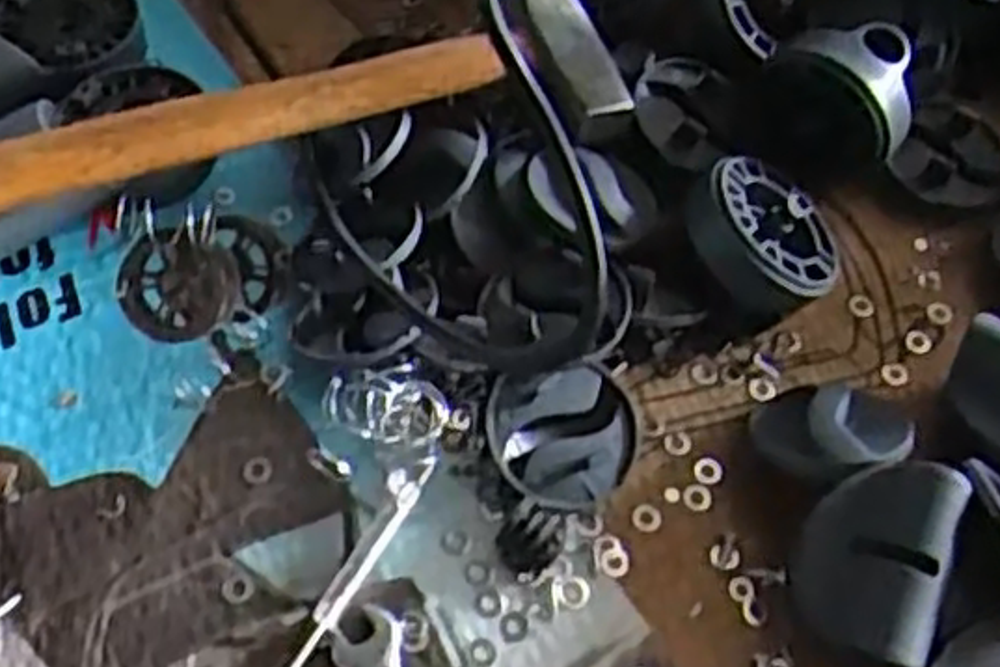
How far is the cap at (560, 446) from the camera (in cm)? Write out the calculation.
Opposite edges: (485, 438), (637, 438)
True size ≈ 5.5 cm
Size in the image = 637 - 485 = 152 px
Focal length ≈ 1210 px
Depth = focal length · true size / size in the image = 1210 · 5.5 / 152 = 43.8 cm
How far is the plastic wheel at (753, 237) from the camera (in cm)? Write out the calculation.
Opposite edges: (718, 160), (821, 298)
True size ≈ 6.9 cm
Size in the image = √((821 - 718)² + (298 - 160)²) = 172 px
Depth = focal length · true size / size in the image = 1210 · 6.9 / 172 = 48.5 cm
